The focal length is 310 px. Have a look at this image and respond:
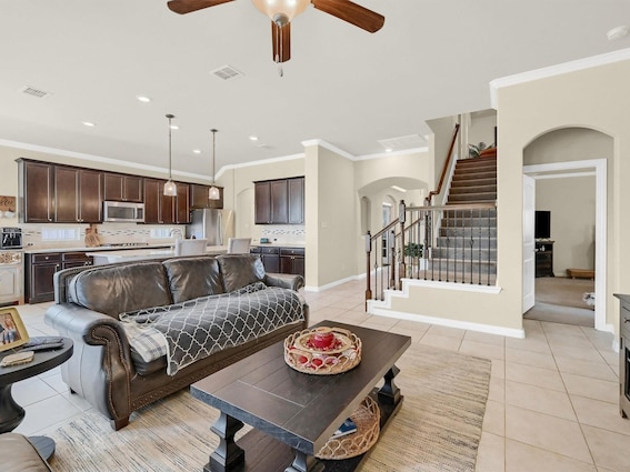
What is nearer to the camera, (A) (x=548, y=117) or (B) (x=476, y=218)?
(A) (x=548, y=117)

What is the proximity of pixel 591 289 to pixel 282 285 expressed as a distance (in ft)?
20.3

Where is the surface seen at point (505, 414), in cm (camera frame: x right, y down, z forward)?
(130, 122, 208)

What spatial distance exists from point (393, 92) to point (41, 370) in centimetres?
414

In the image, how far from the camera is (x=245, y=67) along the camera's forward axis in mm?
3250

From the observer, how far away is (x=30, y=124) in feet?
15.9

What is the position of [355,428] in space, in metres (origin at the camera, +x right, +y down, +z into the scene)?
(0.23, 1.08, 1.73)

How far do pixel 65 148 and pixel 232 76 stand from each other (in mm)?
4677

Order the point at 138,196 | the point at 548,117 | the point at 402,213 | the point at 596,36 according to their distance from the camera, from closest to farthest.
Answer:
the point at 596,36, the point at 548,117, the point at 402,213, the point at 138,196

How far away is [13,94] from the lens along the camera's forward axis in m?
3.84

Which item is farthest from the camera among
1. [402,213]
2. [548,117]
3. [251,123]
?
[251,123]

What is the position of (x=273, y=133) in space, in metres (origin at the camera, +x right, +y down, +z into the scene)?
(-0.72, -1.81, 5.50)

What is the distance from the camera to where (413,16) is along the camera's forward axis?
8.07ft

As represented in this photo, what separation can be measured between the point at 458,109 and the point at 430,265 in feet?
7.84

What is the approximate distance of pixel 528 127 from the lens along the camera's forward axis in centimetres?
342

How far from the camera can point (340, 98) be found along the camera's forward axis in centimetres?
404

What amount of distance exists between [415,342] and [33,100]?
218 inches

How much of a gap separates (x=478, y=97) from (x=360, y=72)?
1731 millimetres

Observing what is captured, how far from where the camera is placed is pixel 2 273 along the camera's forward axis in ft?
16.3

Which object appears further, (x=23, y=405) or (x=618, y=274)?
(x=618, y=274)

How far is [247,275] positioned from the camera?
364 centimetres

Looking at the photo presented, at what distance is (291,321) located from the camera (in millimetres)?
3219

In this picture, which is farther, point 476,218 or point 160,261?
point 476,218
